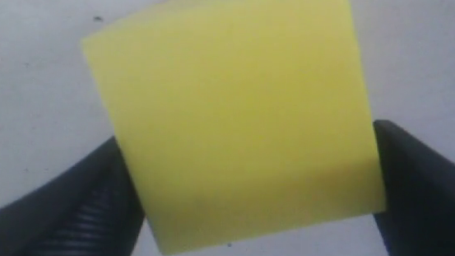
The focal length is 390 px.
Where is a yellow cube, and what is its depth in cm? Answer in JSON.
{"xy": [232, 87], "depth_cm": 9.8}
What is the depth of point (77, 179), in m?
0.09
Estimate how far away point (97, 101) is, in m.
0.16
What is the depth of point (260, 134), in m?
0.10
